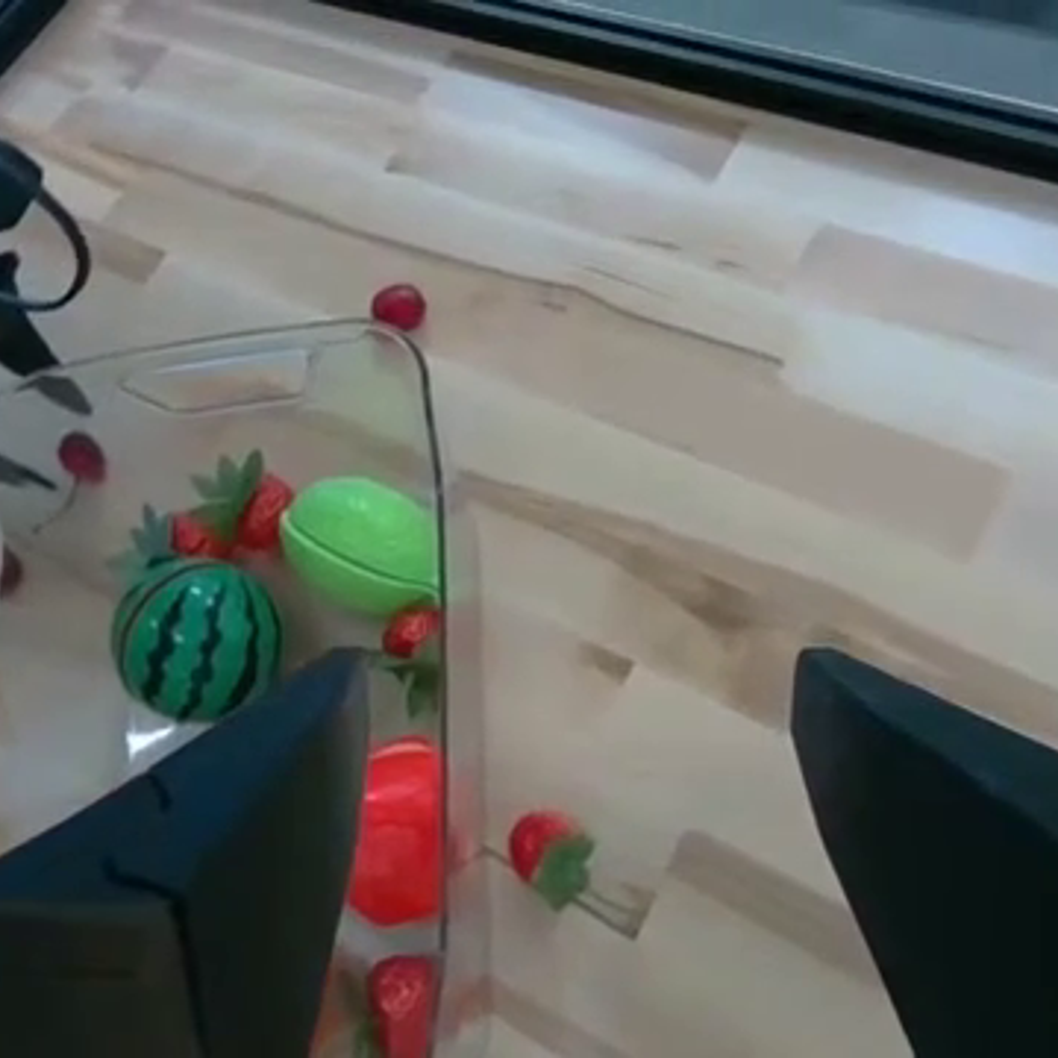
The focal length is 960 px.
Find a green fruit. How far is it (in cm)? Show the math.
Location: (360, 539)
Edge pixels: (283, 546), (439, 546)
Size in the image = 439 - 283 = 156 px
Real size ≈ 6.0 cm
Depth = focal length * real size / size in the image = 960 * 6.0 / 156 = 36.9 cm
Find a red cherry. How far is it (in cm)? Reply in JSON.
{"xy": [398, 307], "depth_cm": 43.9}
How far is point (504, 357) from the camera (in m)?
0.433
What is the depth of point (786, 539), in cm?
37.3
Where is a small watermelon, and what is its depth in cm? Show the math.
Location: (198, 615)
Edge pixels: (113, 640), (280, 640)
Size in the image = 280 - 113 = 167 px
Real size ≈ 6.0 cm
Depth = focal length * real size / size in the image = 960 * 6.0 / 167 = 34.5 cm
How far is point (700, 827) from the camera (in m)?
0.335
